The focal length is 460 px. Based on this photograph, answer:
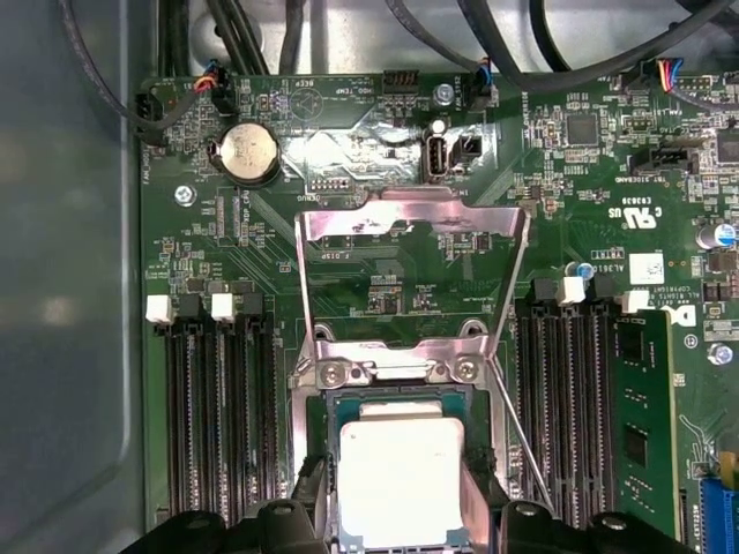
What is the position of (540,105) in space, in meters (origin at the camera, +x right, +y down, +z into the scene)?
(0.065, -0.067, 0.172)

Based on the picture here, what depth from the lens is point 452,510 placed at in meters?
0.15

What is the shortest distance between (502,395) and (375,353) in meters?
0.05

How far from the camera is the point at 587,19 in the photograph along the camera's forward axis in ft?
0.61

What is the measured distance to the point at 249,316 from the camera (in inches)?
6.02

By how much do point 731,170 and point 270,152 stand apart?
17.4 cm

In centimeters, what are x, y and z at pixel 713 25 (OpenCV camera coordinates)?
(14.1, -10.6, 18.6)

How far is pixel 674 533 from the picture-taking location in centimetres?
13.5

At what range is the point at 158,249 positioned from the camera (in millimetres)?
164

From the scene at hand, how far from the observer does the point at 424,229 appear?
0.547 ft

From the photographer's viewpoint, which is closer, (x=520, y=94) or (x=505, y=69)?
(x=505, y=69)

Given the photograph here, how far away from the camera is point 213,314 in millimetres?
146

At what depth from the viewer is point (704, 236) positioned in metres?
0.17

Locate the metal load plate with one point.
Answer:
(404, 212)

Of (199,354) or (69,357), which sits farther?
(199,354)

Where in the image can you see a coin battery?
[251, 154]

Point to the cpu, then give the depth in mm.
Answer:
(401,473), 154 mm

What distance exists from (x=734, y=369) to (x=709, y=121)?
0.313ft

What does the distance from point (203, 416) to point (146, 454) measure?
0.081ft
